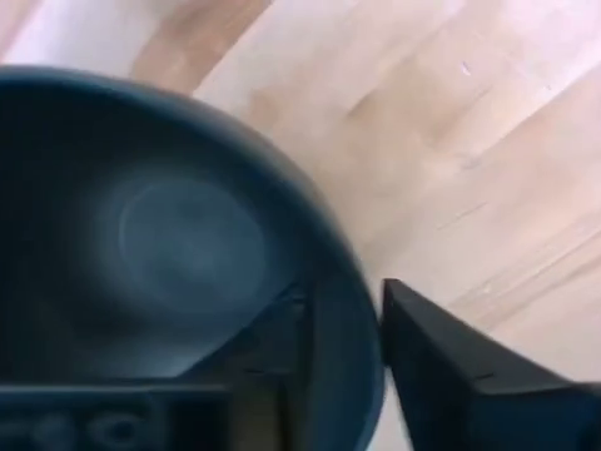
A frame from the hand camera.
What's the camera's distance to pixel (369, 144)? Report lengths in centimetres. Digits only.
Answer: 15.2
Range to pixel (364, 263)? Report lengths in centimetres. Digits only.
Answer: 17.2
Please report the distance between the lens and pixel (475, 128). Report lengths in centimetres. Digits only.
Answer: 14.4
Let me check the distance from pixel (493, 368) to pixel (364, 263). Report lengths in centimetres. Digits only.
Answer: 11.2
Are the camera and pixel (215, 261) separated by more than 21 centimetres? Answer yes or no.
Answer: no
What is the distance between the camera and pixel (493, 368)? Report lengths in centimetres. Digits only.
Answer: 6.0
